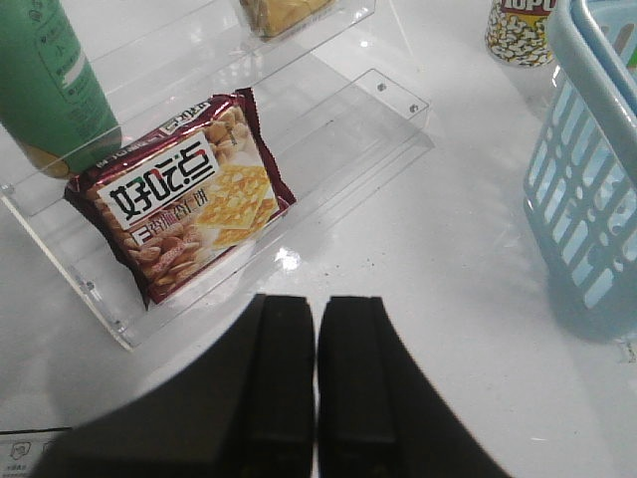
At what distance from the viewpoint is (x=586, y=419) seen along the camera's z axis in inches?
13.64

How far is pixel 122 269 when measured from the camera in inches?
16.46

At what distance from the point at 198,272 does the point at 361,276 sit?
134 millimetres

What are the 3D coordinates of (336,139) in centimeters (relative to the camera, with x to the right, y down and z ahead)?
(1.8, -7.9, 50.3)

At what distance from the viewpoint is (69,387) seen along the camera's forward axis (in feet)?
1.203

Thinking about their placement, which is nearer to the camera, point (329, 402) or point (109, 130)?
point (329, 402)

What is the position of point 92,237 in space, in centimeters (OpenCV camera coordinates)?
(-20.3, 1.8, 43.9)

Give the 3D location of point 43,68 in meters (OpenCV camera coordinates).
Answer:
(-0.157, -0.085, 0.280)

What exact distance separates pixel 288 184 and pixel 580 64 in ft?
0.871

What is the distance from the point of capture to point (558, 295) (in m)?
0.400

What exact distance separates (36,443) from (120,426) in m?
0.352

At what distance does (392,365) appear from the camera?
88 millimetres

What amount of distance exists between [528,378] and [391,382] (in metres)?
0.327

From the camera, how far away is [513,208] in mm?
449

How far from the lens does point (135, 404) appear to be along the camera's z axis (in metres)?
0.071

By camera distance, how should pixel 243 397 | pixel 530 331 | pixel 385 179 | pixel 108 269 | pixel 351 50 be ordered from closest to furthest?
pixel 243 397 < pixel 530 331 < pixel 108 269 < pixel 385 179 < pixel 351 50

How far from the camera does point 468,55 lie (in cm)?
57.2

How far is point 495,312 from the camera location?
0.393 metres

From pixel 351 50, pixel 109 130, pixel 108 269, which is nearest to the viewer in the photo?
pixel 109 130

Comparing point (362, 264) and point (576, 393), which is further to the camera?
point (362, 264)

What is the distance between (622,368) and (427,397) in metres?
0.363

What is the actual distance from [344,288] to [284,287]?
0.051 meters

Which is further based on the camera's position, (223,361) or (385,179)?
(385,179)
